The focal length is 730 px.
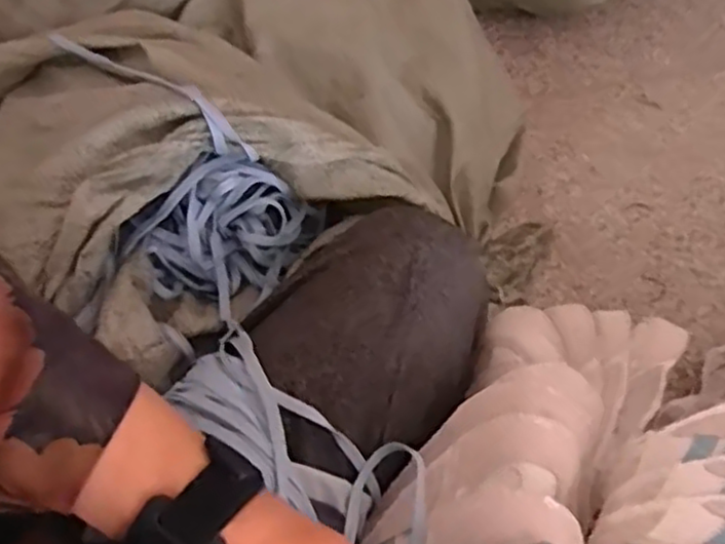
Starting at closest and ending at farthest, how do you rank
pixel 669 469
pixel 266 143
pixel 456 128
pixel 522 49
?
1. pixel 669 469
2. pixel 266 143
3. pixel 456 128
4. pixel 522 49

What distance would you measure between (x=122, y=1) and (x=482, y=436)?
1.895 ft

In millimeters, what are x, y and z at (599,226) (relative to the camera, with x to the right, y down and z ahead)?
(334, -65, 1025)

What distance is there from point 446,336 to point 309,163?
0.17 metres

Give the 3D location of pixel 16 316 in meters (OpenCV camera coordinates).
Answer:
(-0.134, 0.017, 0.282)

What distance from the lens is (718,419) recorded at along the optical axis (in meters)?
0.49

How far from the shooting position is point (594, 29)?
119.2cm

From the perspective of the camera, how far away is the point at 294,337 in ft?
1.59

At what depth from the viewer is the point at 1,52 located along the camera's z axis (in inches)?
22.19

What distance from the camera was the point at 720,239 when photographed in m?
1.03

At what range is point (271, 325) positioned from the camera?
0.50 metres

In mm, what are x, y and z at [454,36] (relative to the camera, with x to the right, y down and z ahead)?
(104, -268, 824)

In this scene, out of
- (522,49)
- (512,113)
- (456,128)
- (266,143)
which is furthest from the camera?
(522,49)

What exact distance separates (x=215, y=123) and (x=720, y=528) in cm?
41.5

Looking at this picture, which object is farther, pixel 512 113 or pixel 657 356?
pixel 512 113

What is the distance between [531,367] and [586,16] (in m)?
0.88

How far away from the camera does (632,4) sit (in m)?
1.22

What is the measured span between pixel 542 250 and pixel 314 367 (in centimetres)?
41.7

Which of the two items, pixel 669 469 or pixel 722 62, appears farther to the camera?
pixel 722 62

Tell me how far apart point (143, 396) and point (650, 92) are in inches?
41.93

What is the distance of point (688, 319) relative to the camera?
98.0 cm

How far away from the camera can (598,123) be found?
110.4 centimetres

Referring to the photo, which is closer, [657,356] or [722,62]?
[657,356]
